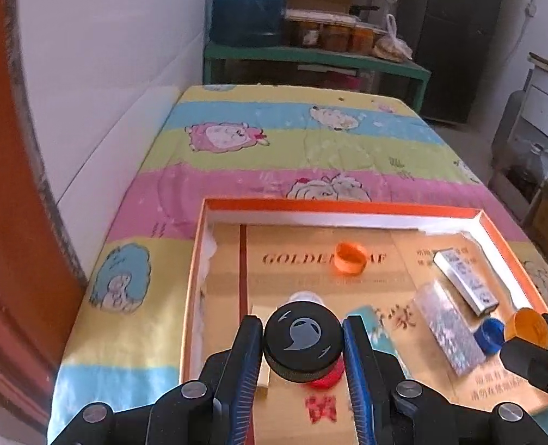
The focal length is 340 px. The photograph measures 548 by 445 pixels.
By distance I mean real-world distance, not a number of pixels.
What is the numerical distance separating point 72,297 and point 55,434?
0.114 m

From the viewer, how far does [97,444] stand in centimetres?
5.1

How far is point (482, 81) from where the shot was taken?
2.000m

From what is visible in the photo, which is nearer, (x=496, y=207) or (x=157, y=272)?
(x=157, y=272)

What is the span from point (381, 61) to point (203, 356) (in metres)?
1.158

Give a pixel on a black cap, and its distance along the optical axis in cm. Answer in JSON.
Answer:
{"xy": [303, 340], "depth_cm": 11.2}

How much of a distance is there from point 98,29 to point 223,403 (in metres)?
0.318

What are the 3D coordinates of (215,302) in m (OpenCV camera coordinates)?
(-0.045, 0.060, 0.248)

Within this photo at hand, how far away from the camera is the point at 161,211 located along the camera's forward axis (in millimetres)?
332

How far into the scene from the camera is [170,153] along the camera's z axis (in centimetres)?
42.9

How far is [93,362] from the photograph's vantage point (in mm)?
200

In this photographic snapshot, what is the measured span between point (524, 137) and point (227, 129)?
150.9 cm

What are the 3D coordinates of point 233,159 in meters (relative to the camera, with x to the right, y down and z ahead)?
(-0.053, -0.081, 0.425)

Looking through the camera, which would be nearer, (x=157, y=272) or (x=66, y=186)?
(x=66, y=186)

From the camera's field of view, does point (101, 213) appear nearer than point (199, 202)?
Yes

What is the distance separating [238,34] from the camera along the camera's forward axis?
1005mm

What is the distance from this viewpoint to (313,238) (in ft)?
1.031

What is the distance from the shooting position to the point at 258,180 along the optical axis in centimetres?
38.9
